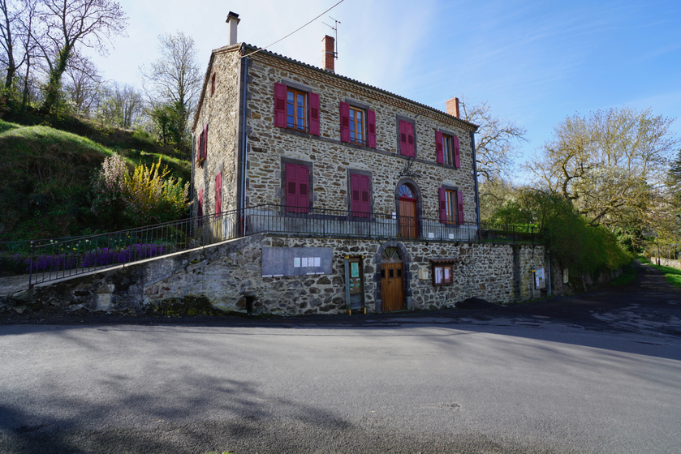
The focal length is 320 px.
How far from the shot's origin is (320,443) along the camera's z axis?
8.99 ft

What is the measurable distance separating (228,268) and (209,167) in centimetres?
723

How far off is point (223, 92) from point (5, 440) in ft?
40.3

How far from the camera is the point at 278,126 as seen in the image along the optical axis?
11.1 metres

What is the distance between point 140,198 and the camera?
1313 cm

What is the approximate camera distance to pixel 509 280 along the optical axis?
15578 millimetres

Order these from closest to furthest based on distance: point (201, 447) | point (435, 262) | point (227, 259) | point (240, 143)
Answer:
point (201, 447), point (227, 259), point (240, 143), point (435, 262)

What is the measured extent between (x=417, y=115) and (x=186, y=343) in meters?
13.6

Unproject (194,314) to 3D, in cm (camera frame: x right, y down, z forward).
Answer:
(-358, 216, 792)

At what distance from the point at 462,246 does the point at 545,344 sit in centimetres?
714

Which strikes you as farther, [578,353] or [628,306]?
[628,306]

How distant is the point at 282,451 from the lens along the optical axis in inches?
104

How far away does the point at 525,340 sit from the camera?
23.5 feet

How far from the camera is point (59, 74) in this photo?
19.0 metres

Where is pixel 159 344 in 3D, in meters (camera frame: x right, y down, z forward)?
(-3.04, 1.97, 5.42)

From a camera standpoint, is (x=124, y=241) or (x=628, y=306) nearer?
(x=124, y=241)

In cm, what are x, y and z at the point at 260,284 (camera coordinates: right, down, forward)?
(-218, 155, 875)

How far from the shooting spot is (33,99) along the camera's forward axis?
19703 millimetres

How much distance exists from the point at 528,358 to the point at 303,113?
10.2m

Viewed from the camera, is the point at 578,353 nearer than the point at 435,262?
Yes

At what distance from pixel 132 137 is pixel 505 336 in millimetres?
24681

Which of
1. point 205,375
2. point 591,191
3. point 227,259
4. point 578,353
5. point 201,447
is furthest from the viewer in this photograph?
point 591,191

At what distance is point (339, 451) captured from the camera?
8.71ft
